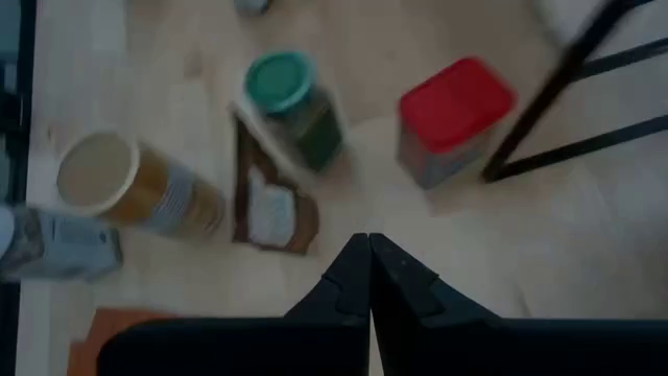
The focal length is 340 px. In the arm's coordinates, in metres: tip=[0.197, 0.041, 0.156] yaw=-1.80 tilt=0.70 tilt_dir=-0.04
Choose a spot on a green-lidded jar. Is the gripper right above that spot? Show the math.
Green-lidded jar: at (293, 102)
Going straight down, the gripper lands at: (383, 278)
Offset right in the image ≈ -0.046 m
Offset up in the image ≈ 0.093 m
Image right, in the arm's axes = (cos(yaw), sin(yaw)) = (cos(-1.80), sin(-1.80)) = (-0.227, -0.974)
Image up, in the arm's axes = (-sin(yaw), cos(yaw)) = (0.974, -0.227)
Move = offset right × image right + offset up × image up = -0.046 × (-0.227, -0.974) + 0.093 × (0.974, -0.227) = (0.101, 0.024) m
Target = tip + move = (0.197, 0.041) + (0.101, 0.024) = (0.298, 0.065) m
Distance to move = √(0.101² + 0.024²) = 0.104 m
Lined up (within 0.02 m)? 0.104 ≥ 0.02, so no
